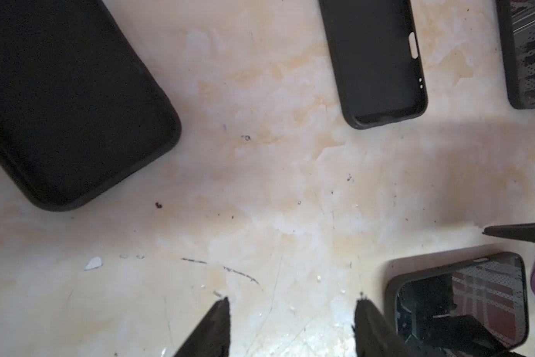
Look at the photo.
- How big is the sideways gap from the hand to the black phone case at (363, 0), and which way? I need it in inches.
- Right 2.2 inches
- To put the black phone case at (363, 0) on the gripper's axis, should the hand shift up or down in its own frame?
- Up
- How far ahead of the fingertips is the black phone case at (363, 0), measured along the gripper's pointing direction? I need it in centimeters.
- 16.7 centimeters
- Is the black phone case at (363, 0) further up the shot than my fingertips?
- Yes
